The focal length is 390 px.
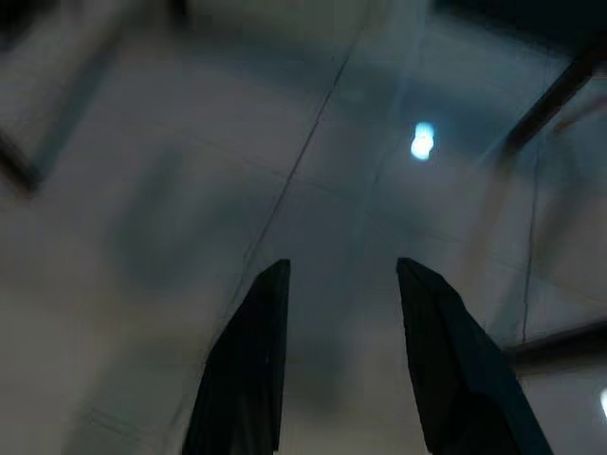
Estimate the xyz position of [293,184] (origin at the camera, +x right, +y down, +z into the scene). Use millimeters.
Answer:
(-22, -82, 815)

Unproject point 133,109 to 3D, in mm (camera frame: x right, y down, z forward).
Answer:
(-379, -252, 850)

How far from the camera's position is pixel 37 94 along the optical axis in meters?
0.843

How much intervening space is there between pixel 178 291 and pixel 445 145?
2.202 feet

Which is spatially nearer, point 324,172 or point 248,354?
point 248,354

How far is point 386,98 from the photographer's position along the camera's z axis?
949 mm

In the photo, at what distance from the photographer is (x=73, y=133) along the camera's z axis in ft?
2.683

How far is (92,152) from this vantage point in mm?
803

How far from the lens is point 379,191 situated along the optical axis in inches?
32.67

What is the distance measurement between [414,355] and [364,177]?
76.9 centimetres

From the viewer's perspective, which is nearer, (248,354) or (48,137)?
(248,354)

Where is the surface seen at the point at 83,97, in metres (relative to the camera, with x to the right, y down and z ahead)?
(-0.492, -0.282, 0.856)

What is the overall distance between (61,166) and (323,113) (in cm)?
58.1

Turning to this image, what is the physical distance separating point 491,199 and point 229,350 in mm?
888

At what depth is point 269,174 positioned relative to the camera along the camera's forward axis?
818 millimetres

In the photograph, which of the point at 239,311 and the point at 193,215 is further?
the point at 193,215

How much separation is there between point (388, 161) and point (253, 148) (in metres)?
0.302

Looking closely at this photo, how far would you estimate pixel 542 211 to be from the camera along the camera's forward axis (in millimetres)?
846

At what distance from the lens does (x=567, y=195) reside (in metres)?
0.870

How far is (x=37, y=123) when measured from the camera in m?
0.816

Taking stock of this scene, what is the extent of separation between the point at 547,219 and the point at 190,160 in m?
0.787
